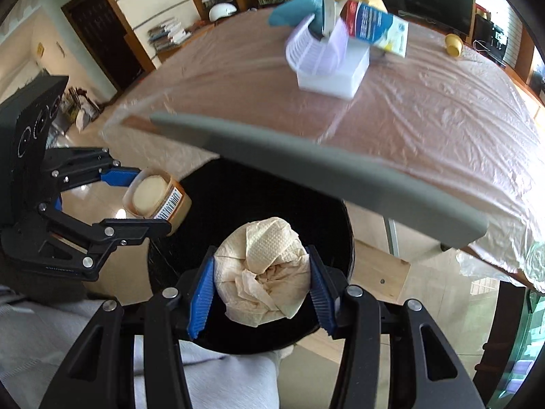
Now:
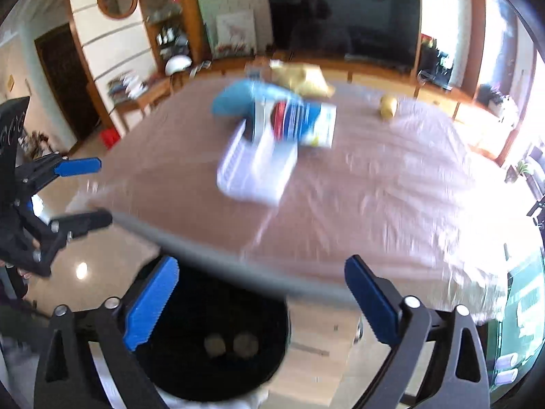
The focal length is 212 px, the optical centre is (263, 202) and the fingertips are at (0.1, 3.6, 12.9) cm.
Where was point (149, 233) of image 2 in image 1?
[198, 123]
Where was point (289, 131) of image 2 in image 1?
[362, 29]
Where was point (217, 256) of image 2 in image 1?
[290, 138]
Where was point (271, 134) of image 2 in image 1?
[342, 29]
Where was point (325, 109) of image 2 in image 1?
[397, 19]
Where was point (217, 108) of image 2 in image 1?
[274, 19]
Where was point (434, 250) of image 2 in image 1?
[514, 188]
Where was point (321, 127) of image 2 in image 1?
[394, 35]
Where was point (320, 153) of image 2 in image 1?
[392, 65]
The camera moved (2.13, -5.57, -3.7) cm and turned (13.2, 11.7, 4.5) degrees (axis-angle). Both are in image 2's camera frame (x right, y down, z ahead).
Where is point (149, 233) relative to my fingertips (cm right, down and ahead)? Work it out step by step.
Same point in image 1: (198, 123)
Lens distortion: too large to triangulate
Estimated depth ≈ 19.5 cm
Right of the camera ≈ -11.9 cm
Down from the camera ≈ 3.2 cm
From the fingertips = (right, down, depth) - fingertips = (-11.9, 3.2, 19.5) - (0.1, 3.6, 12.9) = (-12.0, -0.4, 6.6) cm
Between the fingers? no
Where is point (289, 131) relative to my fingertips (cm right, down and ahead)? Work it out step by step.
Same point in image 1: (362, 29)
Lens distortion: too large to triangulate
Estimated depth ≈ 22.2 cm
Right of the camera ≈ 2.9 cm
Down from the camera ≈ -7.8 cm
From the fingertips = (right, down, depth) - fingertips = (2.9, -7.8, 22.2) - (0.1, 3.6, 12.9) = (2.8, -11.4, 9.3) cm
Between the fingers? no
